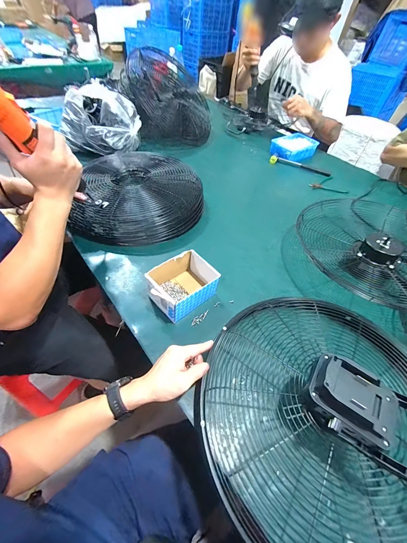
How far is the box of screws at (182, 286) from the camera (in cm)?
53.0
